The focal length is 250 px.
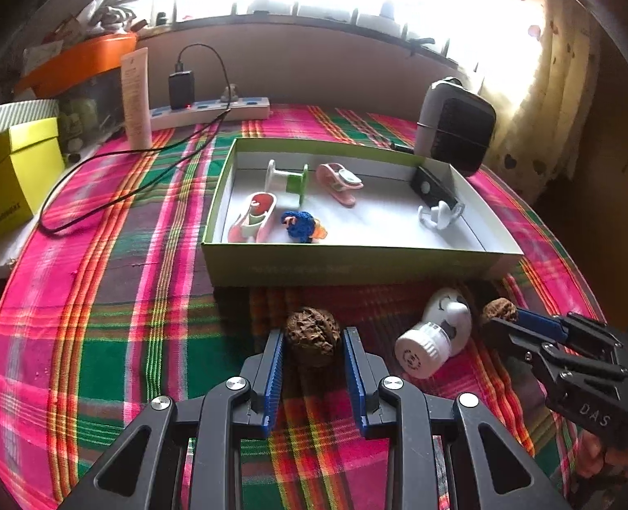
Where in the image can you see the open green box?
(354, 265)

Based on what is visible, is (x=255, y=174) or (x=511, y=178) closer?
(x=255, y=174)

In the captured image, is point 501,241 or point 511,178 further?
point 511,178

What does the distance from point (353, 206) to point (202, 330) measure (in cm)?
15.7

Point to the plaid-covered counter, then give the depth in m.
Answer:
[108,320], 0.113 m

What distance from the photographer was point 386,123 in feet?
1.537

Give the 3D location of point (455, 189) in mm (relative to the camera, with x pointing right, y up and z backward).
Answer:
(161, 77, -251)

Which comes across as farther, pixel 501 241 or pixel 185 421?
pixel 501 241

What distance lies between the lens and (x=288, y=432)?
0.095 meters

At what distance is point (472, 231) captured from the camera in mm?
227

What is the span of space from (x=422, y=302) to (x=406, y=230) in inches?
2.91

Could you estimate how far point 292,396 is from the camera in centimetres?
10.7

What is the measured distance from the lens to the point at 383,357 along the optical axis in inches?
4.99

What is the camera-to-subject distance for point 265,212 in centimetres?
17.3

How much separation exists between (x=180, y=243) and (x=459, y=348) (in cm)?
19.8

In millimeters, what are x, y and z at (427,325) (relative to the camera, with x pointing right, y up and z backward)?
(59, -36, -119)

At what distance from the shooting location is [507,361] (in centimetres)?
13.0

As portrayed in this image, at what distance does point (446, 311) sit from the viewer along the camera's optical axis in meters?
0.128

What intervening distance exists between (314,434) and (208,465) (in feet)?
0.225
